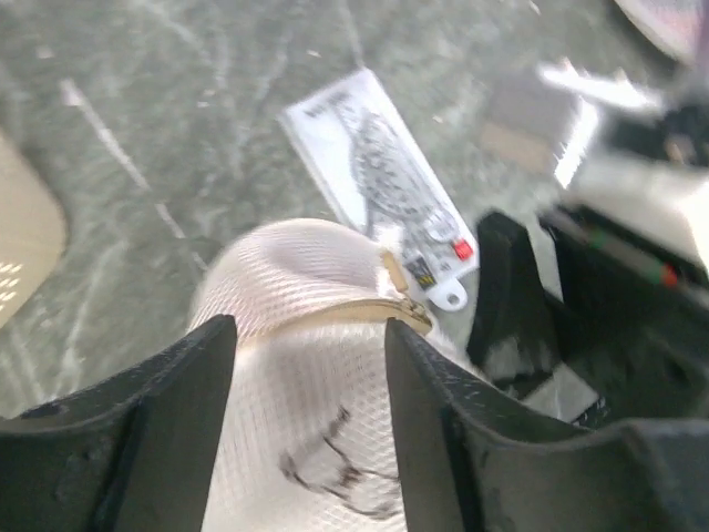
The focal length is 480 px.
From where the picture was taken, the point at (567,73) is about 5.0 inches away.
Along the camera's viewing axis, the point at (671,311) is 5.7 inches out.
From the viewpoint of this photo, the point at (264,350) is 7.0 inches away.
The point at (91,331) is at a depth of 12.8 inches.
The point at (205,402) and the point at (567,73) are 4.8 inches apart.
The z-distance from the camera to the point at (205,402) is 4.1 inches.
